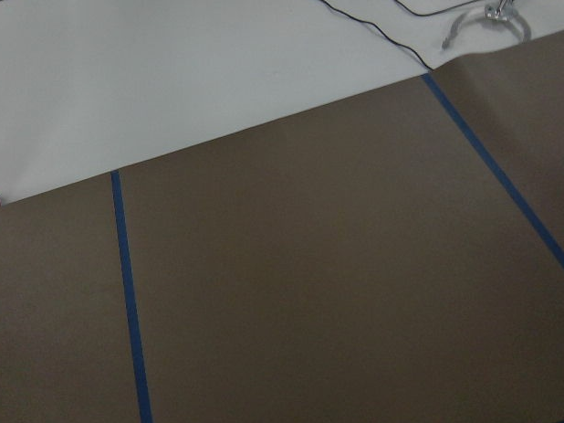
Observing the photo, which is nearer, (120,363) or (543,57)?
(120,363)

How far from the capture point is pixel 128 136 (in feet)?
2.206

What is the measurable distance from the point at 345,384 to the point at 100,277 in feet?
0.870

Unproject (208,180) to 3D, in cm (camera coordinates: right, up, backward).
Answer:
(-8.4, 3.5, -48.4)

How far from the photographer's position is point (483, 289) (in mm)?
387

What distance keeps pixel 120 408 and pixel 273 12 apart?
700 millimetres

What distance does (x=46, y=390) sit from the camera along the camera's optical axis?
0.386 m

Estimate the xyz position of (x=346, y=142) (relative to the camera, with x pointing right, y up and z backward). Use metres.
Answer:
(0.074, 0.080, -0.488)

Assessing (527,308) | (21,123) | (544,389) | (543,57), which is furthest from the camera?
(21,123)

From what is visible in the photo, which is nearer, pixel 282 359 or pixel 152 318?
pixel 282 359

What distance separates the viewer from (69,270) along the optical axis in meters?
0.446

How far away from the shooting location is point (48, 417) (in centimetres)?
37.3

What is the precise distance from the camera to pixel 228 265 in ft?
1.405

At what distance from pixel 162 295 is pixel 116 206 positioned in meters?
0.128

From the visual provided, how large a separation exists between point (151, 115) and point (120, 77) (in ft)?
0.406

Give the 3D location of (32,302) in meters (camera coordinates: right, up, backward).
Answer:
(-0.256, -0.094, -0.432)

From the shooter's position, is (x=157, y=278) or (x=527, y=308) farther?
(x=157, y=278)

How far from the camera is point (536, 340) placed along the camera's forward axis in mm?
360

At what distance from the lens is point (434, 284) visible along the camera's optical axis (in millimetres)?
394

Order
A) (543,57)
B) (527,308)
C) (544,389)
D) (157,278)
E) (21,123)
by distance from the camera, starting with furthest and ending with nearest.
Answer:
(21,123) > (543,57) > (157,278) > (527,308) > (544,389)

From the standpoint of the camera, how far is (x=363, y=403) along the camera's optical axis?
1.152ft

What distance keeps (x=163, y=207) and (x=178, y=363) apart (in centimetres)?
17.1

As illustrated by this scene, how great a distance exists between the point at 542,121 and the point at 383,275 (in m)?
0.258
